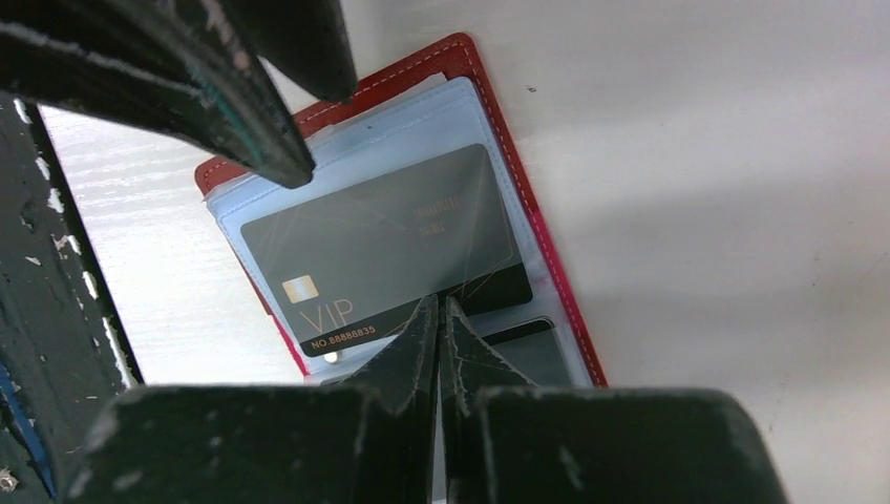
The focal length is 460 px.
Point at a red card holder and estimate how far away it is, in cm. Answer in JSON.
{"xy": [449, 58], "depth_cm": 13.6}
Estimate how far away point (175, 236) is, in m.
0.17
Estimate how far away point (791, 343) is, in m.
0.14
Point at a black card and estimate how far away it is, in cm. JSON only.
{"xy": [400, 238], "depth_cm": 14.7}
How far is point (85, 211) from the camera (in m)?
0.17
